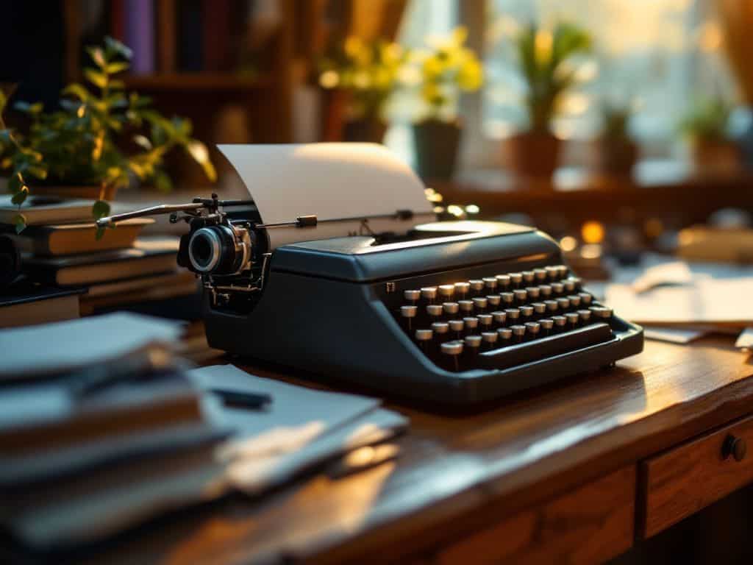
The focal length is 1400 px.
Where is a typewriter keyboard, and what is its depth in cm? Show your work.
Location: (503, 318)
Edges: (402, 324), (609, 313)
Span in pixels = √((609 − 402)² + (324 − 313)²) = 207 px
Actual span ≈ 15.9 cm
Distance from the camera = focal length × actual span ÷ span in pixels = 1400 × 15.9 ÷ 207 = 107.5 cm
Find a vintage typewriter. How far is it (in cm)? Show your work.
Location: (397, 303)
Edges: (105, 224), (638, 343)
Span in pixels = √((638 − 105)² + (343 − 224)²) = 546 px
Actual span ≈ 41.5 cm
Distance from the camera = focal length × actual span ÷ span in pixels = 1400 × 41.5 ÷ 546 = 106.4 cm
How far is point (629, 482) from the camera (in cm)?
100.7
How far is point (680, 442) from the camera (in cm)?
104.4
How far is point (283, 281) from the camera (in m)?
1.069
